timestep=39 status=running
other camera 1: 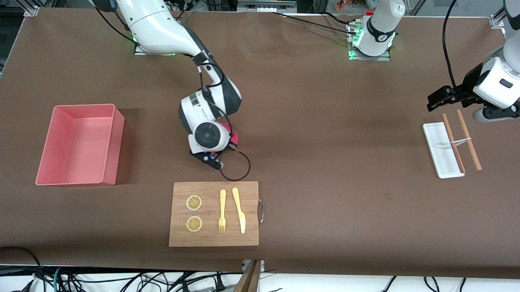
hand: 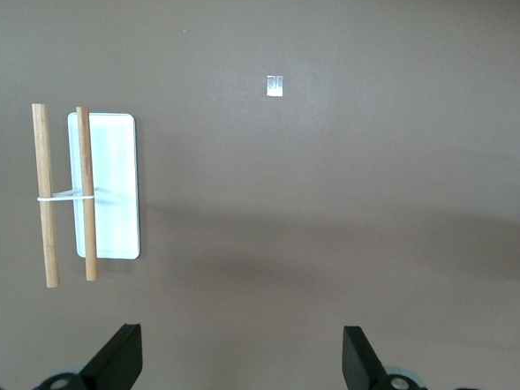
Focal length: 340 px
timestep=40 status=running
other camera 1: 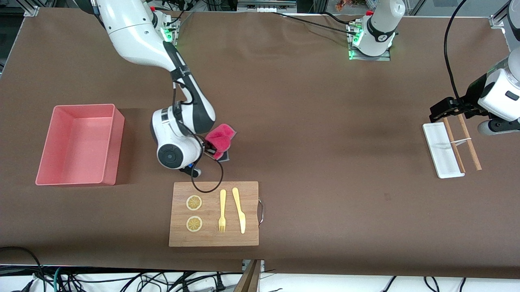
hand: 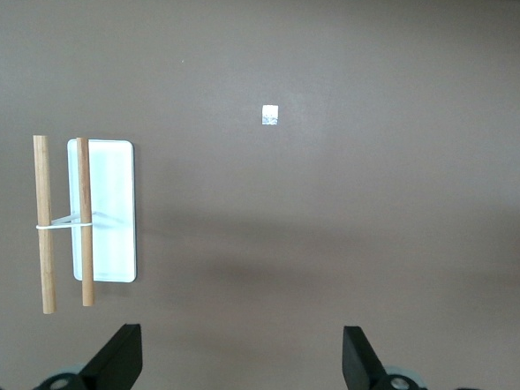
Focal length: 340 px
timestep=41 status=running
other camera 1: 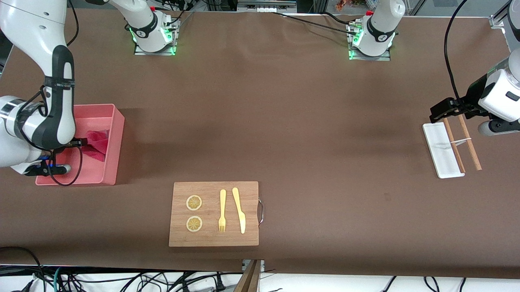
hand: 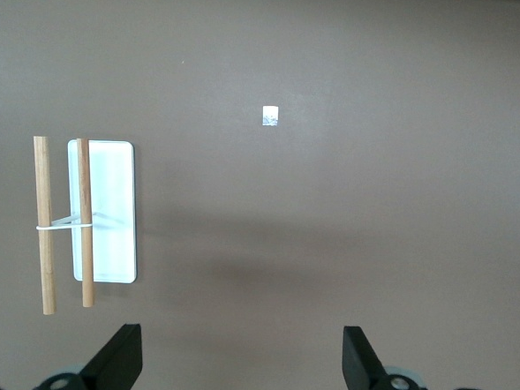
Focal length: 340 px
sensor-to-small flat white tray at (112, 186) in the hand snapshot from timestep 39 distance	566mm
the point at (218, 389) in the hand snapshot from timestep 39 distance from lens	619mm
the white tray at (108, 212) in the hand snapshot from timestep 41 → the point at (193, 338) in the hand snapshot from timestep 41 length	265mm
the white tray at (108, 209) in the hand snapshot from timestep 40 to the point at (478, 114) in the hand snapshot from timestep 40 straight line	624mm
